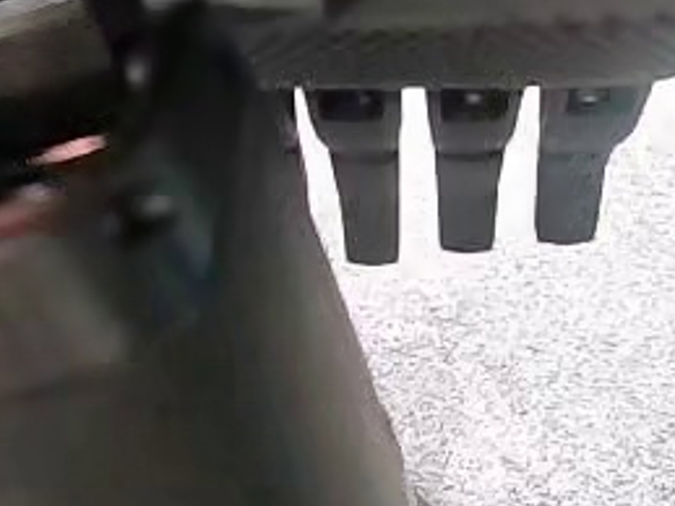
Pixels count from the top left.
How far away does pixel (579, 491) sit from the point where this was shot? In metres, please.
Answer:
approx. 0.556 m
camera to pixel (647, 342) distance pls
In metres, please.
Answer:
approx. 0.609 m
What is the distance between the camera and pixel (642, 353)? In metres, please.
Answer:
approx. 0.606 m
